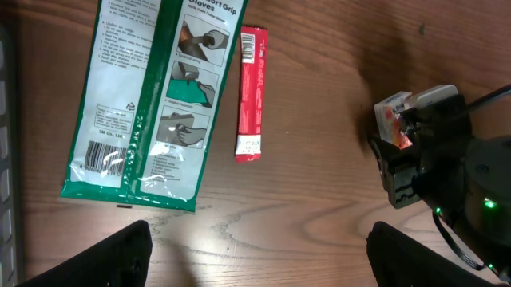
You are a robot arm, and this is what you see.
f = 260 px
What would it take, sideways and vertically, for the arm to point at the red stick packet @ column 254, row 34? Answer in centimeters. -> 0.4 cm left / 5.5 cm up
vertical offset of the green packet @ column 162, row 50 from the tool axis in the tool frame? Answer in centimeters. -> 4.2 cm up
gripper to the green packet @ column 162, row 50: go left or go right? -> Left
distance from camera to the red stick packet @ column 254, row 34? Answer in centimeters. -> 29.3 cm
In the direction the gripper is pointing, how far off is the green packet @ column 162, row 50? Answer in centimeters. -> 20.4 cm
